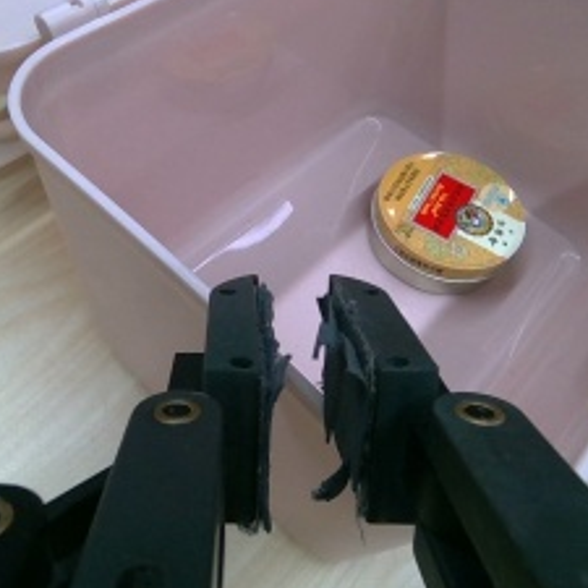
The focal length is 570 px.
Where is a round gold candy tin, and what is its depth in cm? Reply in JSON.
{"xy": [448, 207], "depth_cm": 26.4}
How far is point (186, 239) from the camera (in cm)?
27.1
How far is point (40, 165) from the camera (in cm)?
14.1
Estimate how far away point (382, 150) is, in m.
0.314
